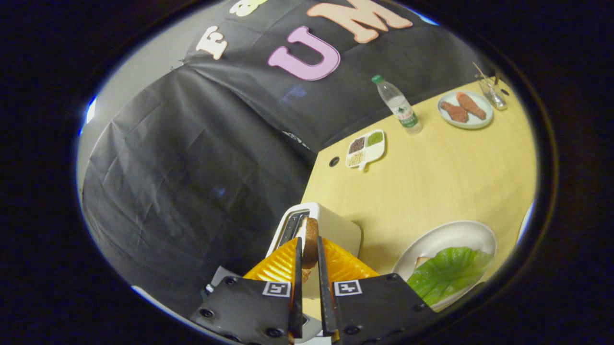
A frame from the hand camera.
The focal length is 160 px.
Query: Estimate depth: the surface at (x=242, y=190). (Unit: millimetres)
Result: 784 mm.
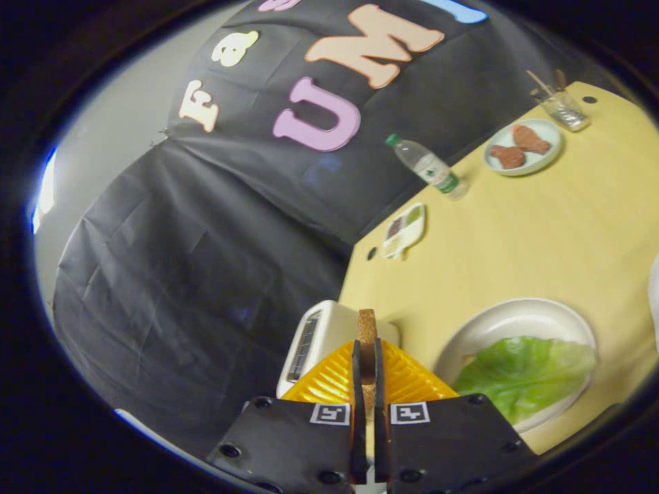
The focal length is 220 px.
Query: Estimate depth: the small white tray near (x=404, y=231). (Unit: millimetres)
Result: 570 mm.
